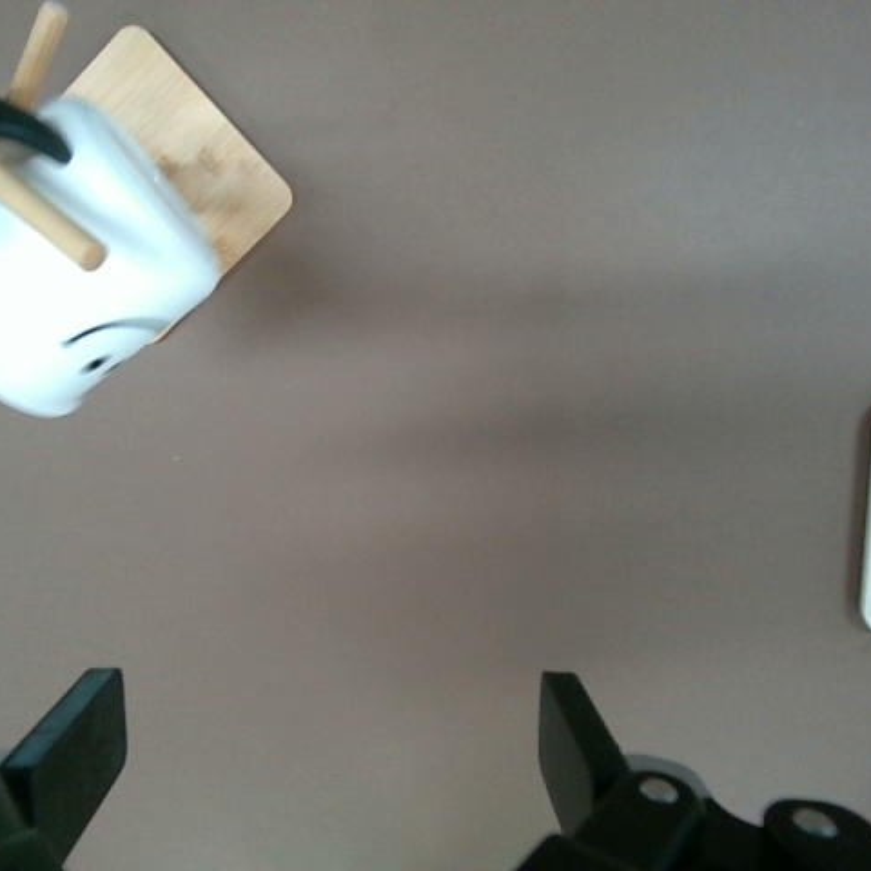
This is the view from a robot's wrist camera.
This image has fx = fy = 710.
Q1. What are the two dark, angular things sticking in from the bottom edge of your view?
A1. Your gripper's jaws

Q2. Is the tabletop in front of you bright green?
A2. No, it's a brownish grey

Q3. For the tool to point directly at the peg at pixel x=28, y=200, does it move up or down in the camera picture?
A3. To point right at the peg at pixel x=28, y=200, the image-frame shift for the gripper is up.

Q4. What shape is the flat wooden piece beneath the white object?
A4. Square with rounded corners

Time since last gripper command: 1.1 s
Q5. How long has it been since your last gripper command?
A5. It has been 1.1 seconds since my last gripper command.

